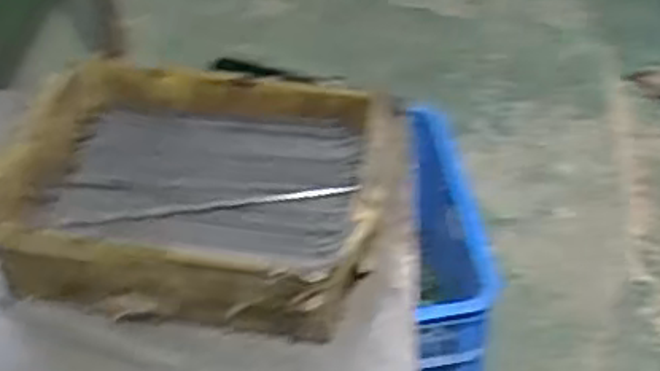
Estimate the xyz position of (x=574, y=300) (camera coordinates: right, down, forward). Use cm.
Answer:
(40.2, 18.9, 144.0)

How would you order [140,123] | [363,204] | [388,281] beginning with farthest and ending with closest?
[140,123] > [388,281] > [363,204]

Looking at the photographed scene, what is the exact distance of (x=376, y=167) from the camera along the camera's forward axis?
580 millimetres

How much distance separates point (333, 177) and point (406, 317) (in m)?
0.11

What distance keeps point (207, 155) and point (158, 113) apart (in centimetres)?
6.2

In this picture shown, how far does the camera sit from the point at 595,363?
1363mm

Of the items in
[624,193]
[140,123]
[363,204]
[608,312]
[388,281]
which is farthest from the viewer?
[624,193]

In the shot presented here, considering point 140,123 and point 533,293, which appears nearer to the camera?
point 140,123

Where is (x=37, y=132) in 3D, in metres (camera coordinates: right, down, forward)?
(-0.199, -0.036, 0.631)

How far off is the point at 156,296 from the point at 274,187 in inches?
4.14

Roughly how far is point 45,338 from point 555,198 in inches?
46.26

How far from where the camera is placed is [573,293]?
56.90 inches

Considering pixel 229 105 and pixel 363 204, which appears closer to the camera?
pixel 363 204

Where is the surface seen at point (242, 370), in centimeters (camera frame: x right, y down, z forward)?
(-5.4, 11.4, 56.5)

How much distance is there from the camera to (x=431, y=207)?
1.36 metres

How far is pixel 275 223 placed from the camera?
0.60 metres

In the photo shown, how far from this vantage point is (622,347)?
4.517 feet

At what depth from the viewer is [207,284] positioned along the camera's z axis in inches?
21.70

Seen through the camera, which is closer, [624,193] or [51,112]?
[51,112]

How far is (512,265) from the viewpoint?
4.799ft

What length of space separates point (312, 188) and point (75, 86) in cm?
19.8

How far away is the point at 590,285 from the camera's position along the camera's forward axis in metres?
1.46

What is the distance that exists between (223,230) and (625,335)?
0.98 metres
